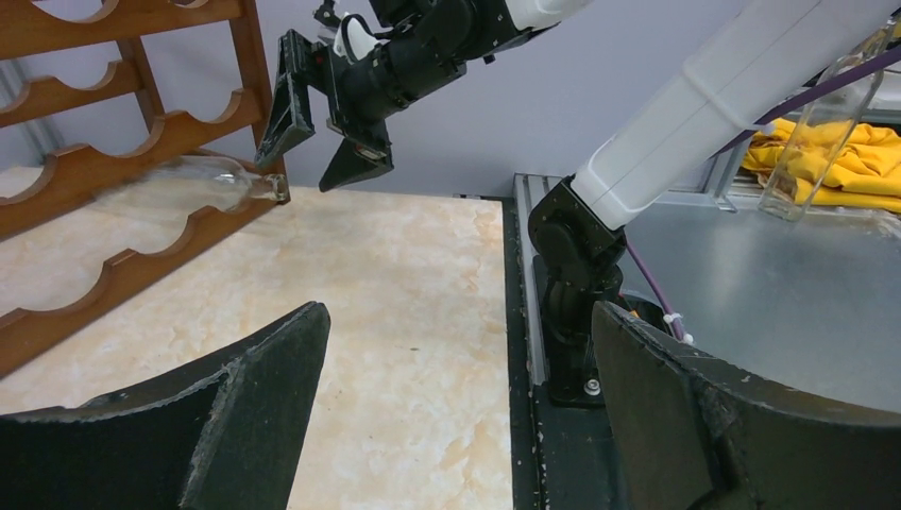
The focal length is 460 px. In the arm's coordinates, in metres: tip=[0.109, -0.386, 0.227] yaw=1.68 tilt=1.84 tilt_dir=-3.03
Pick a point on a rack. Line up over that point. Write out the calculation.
Rack: pixel (35, 32)
Going straight down, the gripper lands: below the picture
Gap right in the picture: about -0.306 m
Gap up in the picture: about 0.248 m
Picture right, in the arm's axes = (cos(yaw), sin(yaw)) = (cos(1.68), sin(1.68)) = (-0.109, 0.994)
Picture up, in the arm's axes = (-sin(yaw), cos(yaw)) = (-0.994, -0.109)
Move = gap right * picture right + gap up * picture up = -0.306 * (-0.109, 0.994) + 0.248 * (-0.994, -0.109) = (-0.213, -0.331) m
Goal = tip + move = (0.109, -0.386) + (-0.213, -0.331) = (-0.104, -0.717) m
Distance to move = sqrt((-0.213)^2 + (-0.331)^2) = 0.394 m
Lined up to begin with (within 0.02 m)? 0.394 >= 0.02, so no
